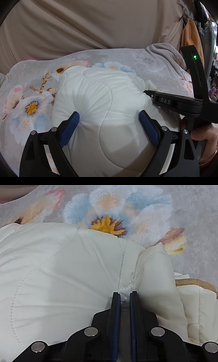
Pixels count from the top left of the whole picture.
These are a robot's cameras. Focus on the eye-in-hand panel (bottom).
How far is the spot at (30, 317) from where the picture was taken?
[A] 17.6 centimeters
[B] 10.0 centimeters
B
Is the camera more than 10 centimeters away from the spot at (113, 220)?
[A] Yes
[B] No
A
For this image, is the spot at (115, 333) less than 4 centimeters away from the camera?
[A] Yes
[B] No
B
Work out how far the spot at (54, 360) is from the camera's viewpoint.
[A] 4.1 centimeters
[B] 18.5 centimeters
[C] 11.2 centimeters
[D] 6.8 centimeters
D
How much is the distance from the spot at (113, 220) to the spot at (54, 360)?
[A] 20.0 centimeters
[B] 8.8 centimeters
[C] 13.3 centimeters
A
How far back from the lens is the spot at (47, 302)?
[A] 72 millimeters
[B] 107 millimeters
B
